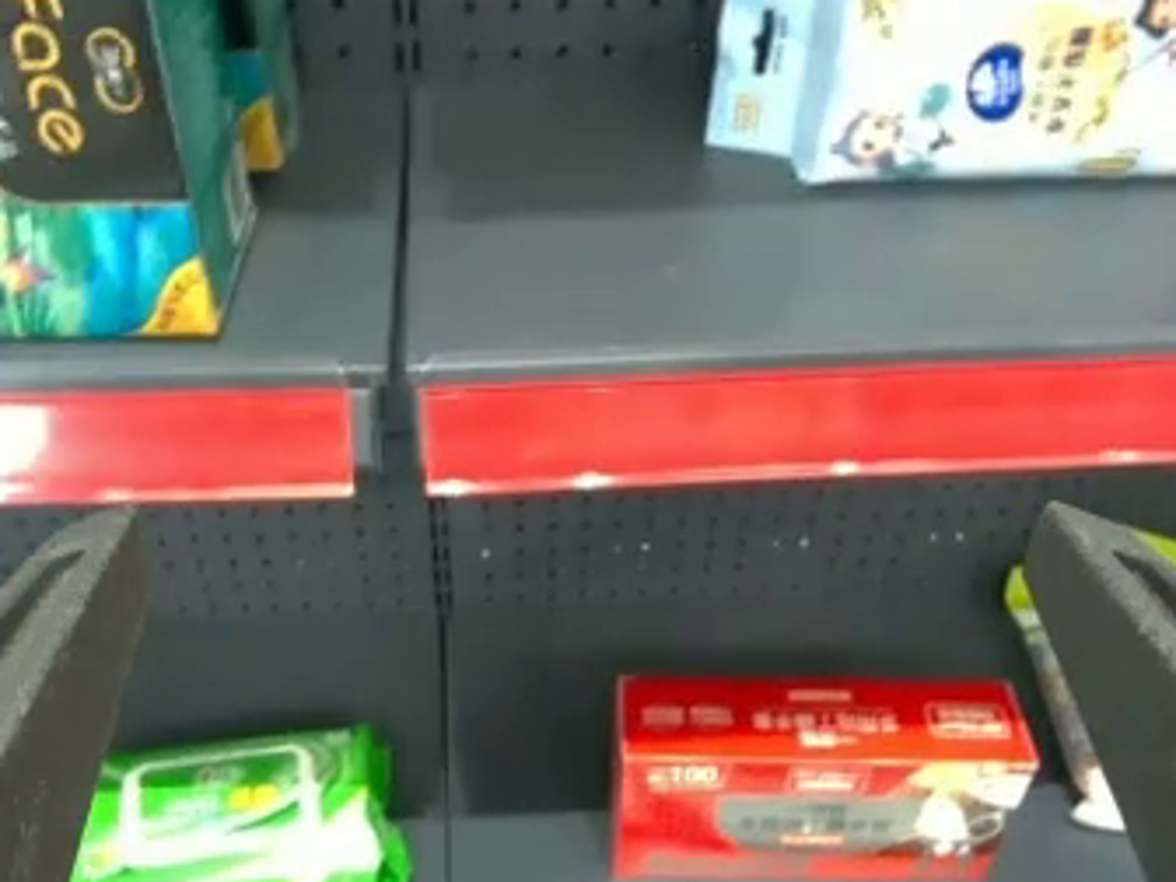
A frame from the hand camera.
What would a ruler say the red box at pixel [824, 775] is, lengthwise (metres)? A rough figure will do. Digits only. 0.24
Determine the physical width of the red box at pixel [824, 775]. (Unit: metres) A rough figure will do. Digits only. 0.13
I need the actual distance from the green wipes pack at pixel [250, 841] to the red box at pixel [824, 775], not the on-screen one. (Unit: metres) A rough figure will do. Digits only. 0.34
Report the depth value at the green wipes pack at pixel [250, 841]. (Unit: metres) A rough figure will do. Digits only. 0.68
